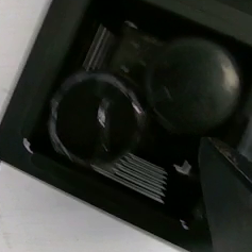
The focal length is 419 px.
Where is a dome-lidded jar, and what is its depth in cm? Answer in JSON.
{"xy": [192, 84], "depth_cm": 16.5}
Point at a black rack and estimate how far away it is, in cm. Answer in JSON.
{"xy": [59, 52], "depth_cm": 17.5}
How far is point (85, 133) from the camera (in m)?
0.172
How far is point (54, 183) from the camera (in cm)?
17.7
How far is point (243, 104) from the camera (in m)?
0.163
